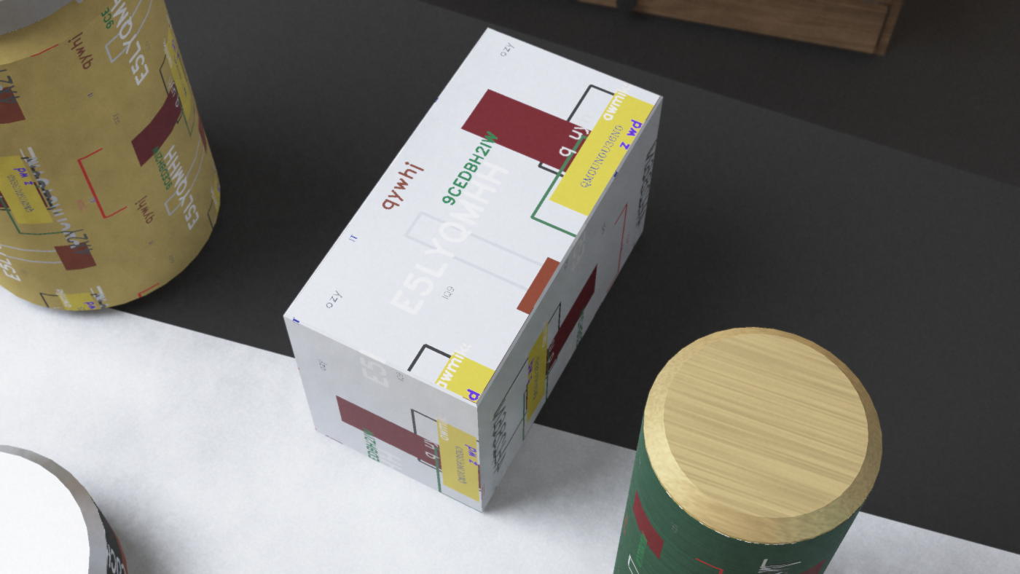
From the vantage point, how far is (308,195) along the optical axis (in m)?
0.494

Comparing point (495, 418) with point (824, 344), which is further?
point (824, 344)

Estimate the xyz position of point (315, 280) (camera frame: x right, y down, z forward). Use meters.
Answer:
(-0.055, -0.002, 0.384)

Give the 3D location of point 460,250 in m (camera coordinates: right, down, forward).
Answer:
(-0.014, -0.011, 0.389)

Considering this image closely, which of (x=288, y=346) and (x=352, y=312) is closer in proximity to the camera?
(x=352, y=312)

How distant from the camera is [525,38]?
53.4 centimetres

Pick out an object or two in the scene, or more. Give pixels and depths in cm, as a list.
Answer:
- box (476, 266): 38.7 cm

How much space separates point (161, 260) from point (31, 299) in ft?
0.155

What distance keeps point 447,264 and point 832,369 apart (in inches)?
4.94

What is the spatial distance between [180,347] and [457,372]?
0.441 feet

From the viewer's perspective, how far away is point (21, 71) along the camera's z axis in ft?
1.183

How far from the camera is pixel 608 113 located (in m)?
0.416

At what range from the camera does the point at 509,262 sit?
38.7 cm

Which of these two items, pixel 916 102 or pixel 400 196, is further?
pixel 916 102

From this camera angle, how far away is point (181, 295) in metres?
0.472

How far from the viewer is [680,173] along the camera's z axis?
1.639ft

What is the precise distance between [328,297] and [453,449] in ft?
0.193

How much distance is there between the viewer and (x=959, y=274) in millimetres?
476
